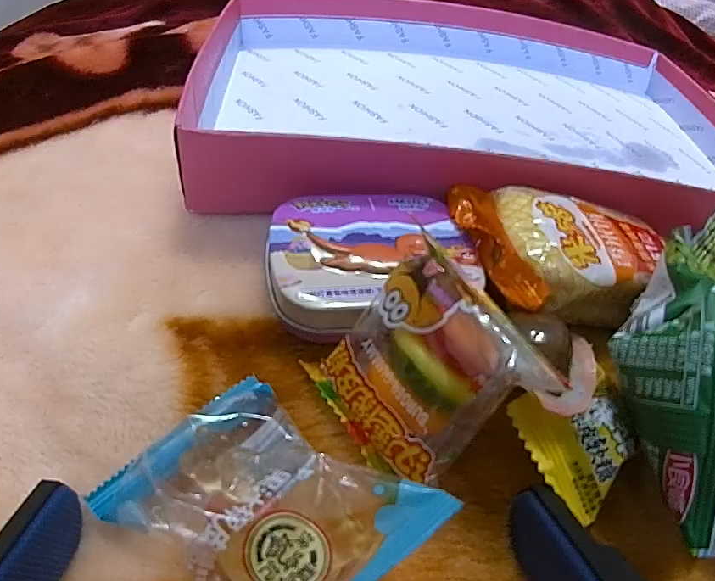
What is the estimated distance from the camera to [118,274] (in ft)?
0.483

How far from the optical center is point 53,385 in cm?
11.7

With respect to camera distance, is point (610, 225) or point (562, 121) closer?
point (610, 225)

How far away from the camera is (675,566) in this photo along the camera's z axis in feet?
0.319

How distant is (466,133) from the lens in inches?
8.64

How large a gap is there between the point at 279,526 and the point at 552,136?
0.715 ft

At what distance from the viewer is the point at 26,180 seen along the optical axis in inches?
7.24

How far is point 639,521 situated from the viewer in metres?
0.105

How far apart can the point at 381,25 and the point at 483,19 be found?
2.54 inches

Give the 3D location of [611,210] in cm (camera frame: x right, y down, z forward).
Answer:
(8.7, -2.9, 16.3)

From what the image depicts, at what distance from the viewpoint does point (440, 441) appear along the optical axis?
10.5 centimetres

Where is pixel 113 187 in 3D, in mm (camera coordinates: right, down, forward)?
(-91, -41, 180)

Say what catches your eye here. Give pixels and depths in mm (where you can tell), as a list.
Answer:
- blue-edged clear packet [281, 542]
- orange noodle bag [578, 262]: 134 mm
- burger gummy pack [425, 372]: 106 mm
- pink box [230, 177]: 159 mm
- small picture tin [349, 262]: 137 mm

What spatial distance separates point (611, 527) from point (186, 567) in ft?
0.318

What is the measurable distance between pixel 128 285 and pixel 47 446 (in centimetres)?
5.5

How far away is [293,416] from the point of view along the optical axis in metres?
0.120

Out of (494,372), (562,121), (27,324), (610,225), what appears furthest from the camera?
(562,121)

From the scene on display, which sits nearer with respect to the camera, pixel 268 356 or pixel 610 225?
pixel 268 356
